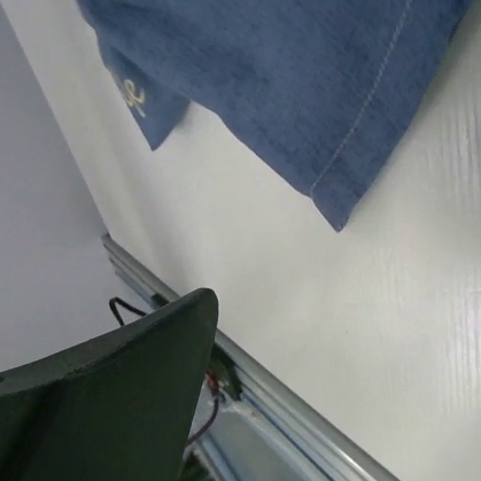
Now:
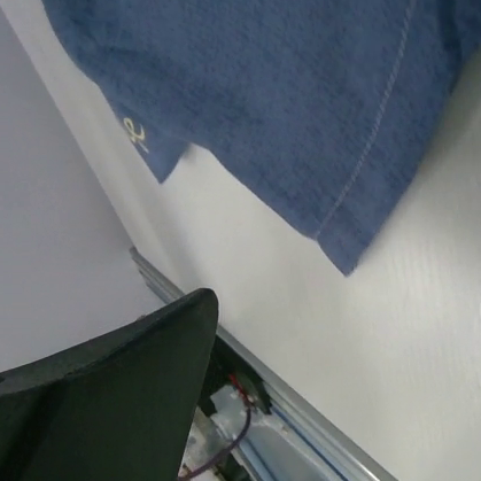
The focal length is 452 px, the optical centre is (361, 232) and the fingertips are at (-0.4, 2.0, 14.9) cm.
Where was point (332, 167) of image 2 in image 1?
[332, 121]
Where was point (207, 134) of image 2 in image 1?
[213, 91]
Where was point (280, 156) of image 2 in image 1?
[282, 114]
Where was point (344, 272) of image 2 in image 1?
[336, 227]
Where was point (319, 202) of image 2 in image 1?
[317, 156]
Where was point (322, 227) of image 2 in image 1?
[318, 180]
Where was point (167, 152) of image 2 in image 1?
[164, 117]
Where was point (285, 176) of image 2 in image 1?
[286, 132]
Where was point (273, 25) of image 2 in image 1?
out of view
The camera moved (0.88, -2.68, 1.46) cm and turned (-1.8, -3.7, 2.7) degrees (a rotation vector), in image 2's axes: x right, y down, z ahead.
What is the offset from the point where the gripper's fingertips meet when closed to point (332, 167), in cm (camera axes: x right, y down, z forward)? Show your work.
In image 1: (332, 121)
Lens distortion: small
Without the rotation = (332, 121) rotated by (1.8, 3.7, -2.7) degrees = (356, 107)
Disparity in y = 107 - 167 = -60 px
Pixels from centre = 107 - 232 = -125 px
Depth = (focal length * move down - pixels from centre * move ahead) / disparity = (452 * (-2.68) - (-125) * 1.46) / (-60) = (-1211.36 - (-182.5)) / (-60) = -1028.86 / (-60) = 17.1 cm
Right of the camera = (x - centre x) * depth / focal length = (332 - 361) * 17.1 / 452 = -1.1 cm
Down from the camera = (y - centre y) * depth / focal length = (167 - 232) * 17.1 / 452 = -2.5 cm
Offset = (right, down, depth) - fingertips = (-1.1, -2.5, 17.1) - (-0.4, 2.0, 14.9) = (-0.7, -4.5, 2.2) cm
Between the fingers? no
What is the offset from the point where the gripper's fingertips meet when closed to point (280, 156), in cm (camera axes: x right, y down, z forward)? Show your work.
In image 1: (282, 114)
Lens distortion: small
Without the rotation = (282, 114) rotated by (1.8, 3.7, -2.7) degrees = (305, 103)
Disparity in y = 103 - 156 = -53 px
Pixels from centre = 103 - 232 = -129 px
Depth = (focal length * move down - pixels from centre * move ahead) / disparity = (452 * (-2.68) - (-129) * 1.46) / (-53) = (-1211.36 - (-188.34)) / (-53) = -1023.02 / (-53) = 19.3 cm
Right of the camera = (x - centre x) * depth / focal length = (280 - 361) * 19.3 / 452 = -3.5 cm
Down from the camera = (y - centre y) * depth / focal length = (156 - 232) * 19.3 / 452 = -3.2 cm
Offset = (right, down, depth) - fingertips = (-3.5, -3.2, 19.3) - (-0.4, 2.0, 14.9) = (-3.1, -5.2, 4.4) cm
Between the fingers? no
